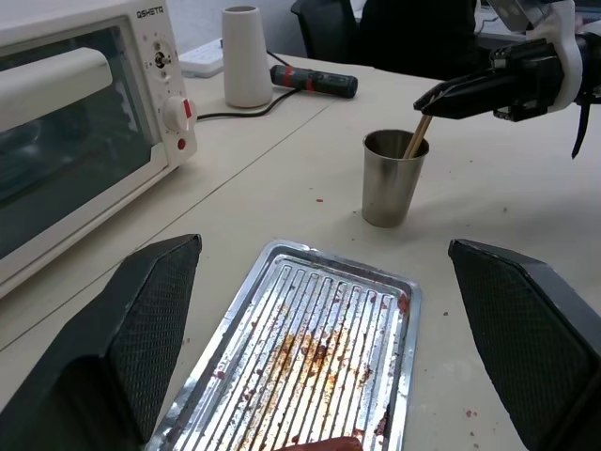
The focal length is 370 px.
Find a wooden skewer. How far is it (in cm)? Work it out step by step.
Pixel: (418, 136)
Endpoints: (407, 158), (428, 116)
Span in the image = √((428 − 407)² + (158 − 116)²) = 47 px
Real span ≈ 4.0 cm
Depth = focal length × real span / span in the image = 370 × 4.0 / 47 = 31.5 cm
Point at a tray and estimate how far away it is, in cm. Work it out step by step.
Pixel: (305, 362)
Endpoints: (209, 344), (411, 372)
Span in the image = √((411 − 209)² + (372 − 344)²) = 204 px
Real span ≈ 14.1 cm
Depth = focal length × real span / span in the image = 370 × 14.1 / 204 = 25.6 cm
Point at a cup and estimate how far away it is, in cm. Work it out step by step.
Pixel: (391, 176)
Endpoints: (394, 226), (396, 130)
Span in the image = √((396 − 394)² + (226 − 130)²) = 96 px
Real span ≈ 9.3 cm
Depth = focal length × real span / span in the image = 370 × 9.3 / 96 = 35.8 cm
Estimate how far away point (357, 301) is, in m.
0.291
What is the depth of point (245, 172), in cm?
45.2
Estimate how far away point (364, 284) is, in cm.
30.4
